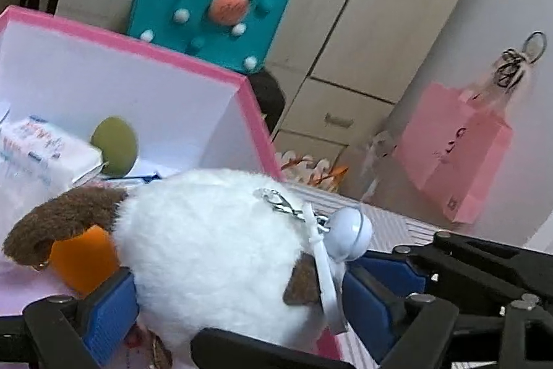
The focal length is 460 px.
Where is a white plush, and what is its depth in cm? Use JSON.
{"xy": [208, 254], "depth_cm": 13.8}
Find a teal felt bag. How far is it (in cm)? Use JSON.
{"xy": [219, 10], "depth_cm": 84.3}
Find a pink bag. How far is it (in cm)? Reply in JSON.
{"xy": [456, 139], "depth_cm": 105.2}
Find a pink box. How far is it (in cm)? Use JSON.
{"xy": [192, 111], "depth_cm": 38.3}
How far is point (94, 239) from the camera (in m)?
0.221
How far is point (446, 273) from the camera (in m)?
0.162
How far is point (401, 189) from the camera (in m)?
1.260
